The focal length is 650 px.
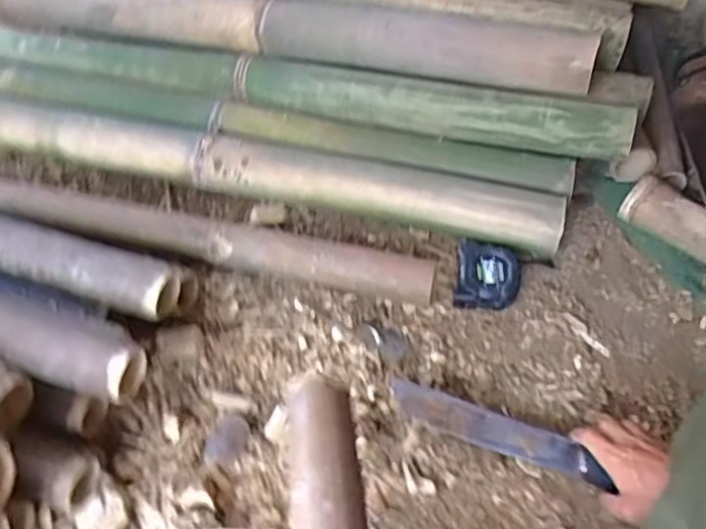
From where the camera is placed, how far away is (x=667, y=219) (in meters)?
0.862

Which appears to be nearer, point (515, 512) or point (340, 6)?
point (515, 512)

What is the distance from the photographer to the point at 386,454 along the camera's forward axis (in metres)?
0.694

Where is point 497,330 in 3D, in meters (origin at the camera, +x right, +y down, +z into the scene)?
(0.179, 0.081, 0.807)

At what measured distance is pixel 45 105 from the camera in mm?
935

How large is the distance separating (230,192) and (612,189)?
56.9 cm

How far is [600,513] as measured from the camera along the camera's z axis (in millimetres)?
663

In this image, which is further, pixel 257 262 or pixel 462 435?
pixel 257 262

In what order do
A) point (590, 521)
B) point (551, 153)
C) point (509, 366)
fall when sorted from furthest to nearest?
point (551, 153), point (509, 366), point (590, 521)

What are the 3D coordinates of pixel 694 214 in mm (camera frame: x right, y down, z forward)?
(454, -67, 858)

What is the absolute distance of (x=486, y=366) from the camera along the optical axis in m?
0.777

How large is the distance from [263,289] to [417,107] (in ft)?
1.060

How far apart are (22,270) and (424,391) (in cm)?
47.1

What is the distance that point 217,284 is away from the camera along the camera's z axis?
0.835 metres

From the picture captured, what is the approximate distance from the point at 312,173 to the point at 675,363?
0.517 metres

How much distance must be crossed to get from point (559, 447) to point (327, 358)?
27.0 centimetres

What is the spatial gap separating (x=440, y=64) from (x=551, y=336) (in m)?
0.388

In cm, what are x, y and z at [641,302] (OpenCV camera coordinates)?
(37.6, 4.9, 84.3)

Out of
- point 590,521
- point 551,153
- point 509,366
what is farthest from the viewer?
point 551,153

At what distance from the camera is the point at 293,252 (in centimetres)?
79.6

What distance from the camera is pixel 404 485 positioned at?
676mm

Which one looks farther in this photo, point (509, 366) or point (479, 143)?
point (479, 143)

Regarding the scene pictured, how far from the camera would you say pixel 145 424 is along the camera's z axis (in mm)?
717
